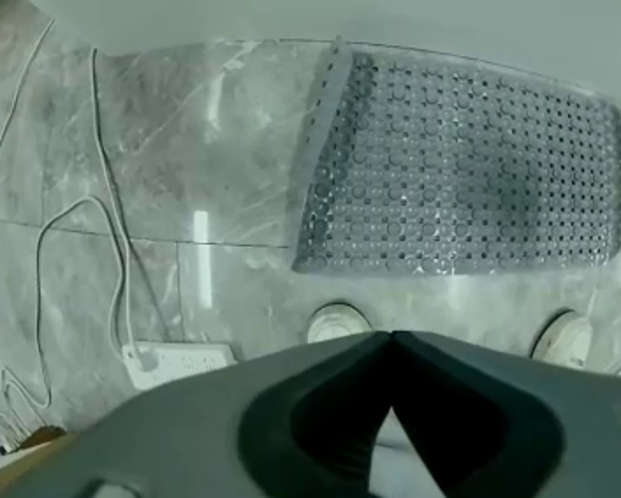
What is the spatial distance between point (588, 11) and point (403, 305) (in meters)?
0.514

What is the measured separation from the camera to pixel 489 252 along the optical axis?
0.366m

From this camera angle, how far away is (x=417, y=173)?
0.370m

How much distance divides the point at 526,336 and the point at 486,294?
0.440ft

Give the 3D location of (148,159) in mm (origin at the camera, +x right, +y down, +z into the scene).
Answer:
(-289, -143, 441)

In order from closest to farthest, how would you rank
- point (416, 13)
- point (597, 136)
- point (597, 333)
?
point (416, 13)
point (597, 136)
point (597, 333)

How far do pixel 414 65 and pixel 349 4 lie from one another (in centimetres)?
14.8

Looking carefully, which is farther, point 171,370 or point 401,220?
point 171,370

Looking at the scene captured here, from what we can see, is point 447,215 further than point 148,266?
No

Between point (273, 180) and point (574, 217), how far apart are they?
1.783 ft

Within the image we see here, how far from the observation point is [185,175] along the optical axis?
0.434 m

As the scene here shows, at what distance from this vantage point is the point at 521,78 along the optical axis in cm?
31.1

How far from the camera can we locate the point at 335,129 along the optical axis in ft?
1.256

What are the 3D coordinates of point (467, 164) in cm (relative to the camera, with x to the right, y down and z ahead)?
(24.3, -13.1, 35.4)

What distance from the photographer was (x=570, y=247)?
1.114ft

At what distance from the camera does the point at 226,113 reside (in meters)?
0.411

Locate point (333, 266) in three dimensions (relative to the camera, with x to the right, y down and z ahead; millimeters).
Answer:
(34, 27, 410)

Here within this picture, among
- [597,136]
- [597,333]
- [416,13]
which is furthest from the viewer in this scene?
[597,333]

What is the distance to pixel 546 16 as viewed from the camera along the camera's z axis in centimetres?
17.3

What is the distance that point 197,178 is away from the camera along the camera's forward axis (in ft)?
1.414

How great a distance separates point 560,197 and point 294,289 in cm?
49.3

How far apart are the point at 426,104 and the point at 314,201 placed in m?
0.238
